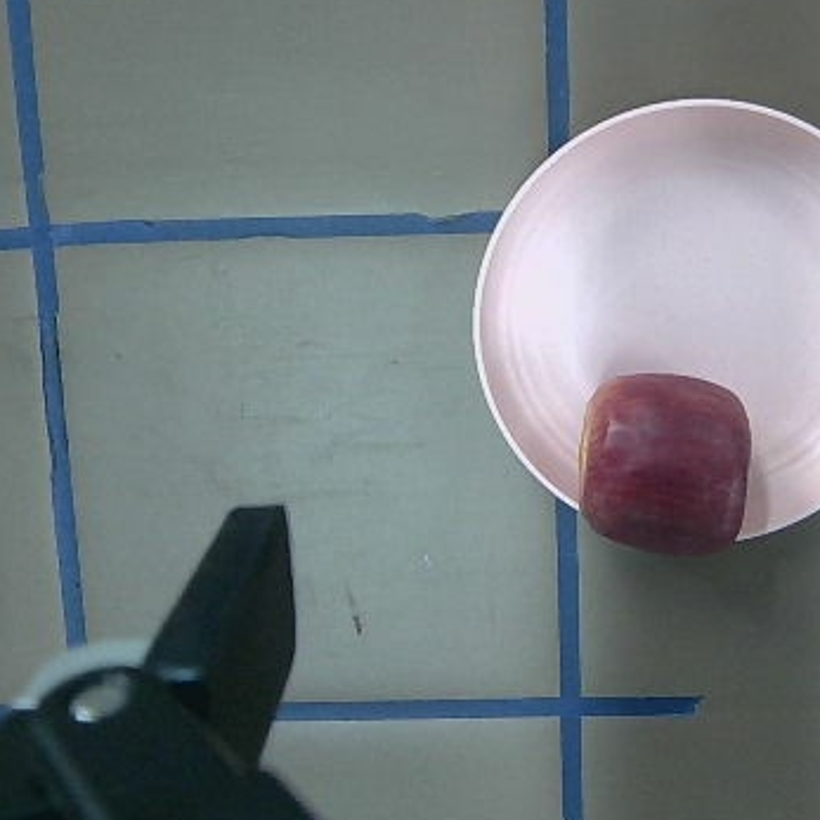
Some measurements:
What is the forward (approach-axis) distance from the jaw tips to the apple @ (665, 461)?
26.6 centimetres from the fingertips.
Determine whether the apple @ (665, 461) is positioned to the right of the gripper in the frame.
Yep.
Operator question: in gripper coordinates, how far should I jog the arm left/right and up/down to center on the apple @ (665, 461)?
It's 3.1 centimetres right and 9.6 centimetres down.
